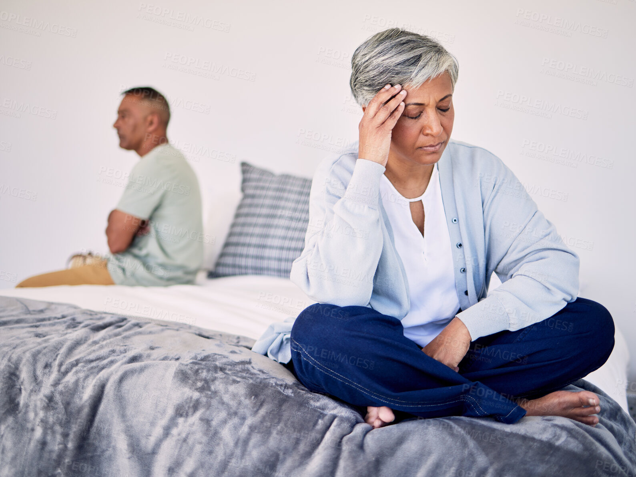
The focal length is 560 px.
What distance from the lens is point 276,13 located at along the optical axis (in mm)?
3102

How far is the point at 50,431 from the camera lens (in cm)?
119

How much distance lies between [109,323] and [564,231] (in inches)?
81.2

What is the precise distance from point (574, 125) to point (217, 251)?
1807 millimetres

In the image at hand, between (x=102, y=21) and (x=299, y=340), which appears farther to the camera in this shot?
(x=102, y=21)

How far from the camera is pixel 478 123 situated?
2.76 meters

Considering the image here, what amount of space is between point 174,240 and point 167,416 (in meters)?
1.44

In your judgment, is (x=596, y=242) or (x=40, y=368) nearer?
(x=40, y=368)

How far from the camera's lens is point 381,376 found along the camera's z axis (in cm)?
115

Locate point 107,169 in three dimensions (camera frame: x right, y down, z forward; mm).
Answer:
(-1327, -433, 3487)

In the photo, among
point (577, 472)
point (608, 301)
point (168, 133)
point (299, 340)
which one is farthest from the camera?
point (168, 133)

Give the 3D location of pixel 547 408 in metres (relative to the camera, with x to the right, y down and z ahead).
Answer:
(0.49, 0.37, 1.20)

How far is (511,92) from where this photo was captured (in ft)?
8.77

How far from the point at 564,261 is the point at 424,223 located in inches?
13.9

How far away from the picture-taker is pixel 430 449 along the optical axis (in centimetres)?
101

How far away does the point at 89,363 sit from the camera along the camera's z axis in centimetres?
129

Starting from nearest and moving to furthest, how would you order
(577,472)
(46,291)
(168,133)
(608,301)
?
(577,472) < (46,291) < (608,301) < (168,133)

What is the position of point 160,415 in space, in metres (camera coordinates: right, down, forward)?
(-0.32, 0.37, 1.14)

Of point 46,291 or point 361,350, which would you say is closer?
point 361,350

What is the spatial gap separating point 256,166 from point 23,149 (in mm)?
1646

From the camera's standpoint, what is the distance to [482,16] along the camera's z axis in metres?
2.71

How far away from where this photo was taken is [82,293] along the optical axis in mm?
2100

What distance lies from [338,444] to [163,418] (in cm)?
37
